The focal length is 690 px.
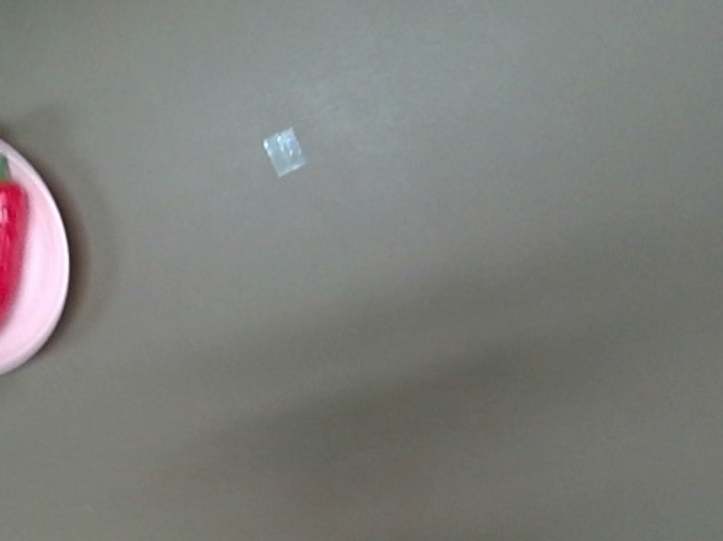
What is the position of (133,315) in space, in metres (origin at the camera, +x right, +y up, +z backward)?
(-0.187, -0.037, -0.548)

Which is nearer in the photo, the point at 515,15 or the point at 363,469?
the point at 515,15

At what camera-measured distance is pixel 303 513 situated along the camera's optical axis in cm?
56.4

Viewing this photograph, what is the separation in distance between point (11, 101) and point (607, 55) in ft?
1.477

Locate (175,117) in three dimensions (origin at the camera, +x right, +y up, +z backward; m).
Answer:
(-0.143, 0.117, -0.529)

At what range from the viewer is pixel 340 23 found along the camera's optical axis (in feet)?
1.705

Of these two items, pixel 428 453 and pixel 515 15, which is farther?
pixel 428 453

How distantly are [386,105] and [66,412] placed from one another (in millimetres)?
364

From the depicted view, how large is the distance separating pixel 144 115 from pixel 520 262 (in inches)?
12.23

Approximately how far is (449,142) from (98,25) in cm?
28.0

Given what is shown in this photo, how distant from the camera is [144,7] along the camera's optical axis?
52.0 cm

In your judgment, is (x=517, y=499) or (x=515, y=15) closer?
(x=515, y=15)

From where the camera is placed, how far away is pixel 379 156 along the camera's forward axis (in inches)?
20.87

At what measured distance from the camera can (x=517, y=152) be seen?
1.733 feet

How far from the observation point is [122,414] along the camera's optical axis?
557 mm

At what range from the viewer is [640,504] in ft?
1.831

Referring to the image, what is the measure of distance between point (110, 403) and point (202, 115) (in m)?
0.249

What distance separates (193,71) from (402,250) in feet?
0.684

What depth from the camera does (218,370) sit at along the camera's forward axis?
551 mm

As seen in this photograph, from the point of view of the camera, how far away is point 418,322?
1.786 ft

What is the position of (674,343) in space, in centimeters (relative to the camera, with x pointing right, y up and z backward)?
(24.0, -5.8, -54.3)
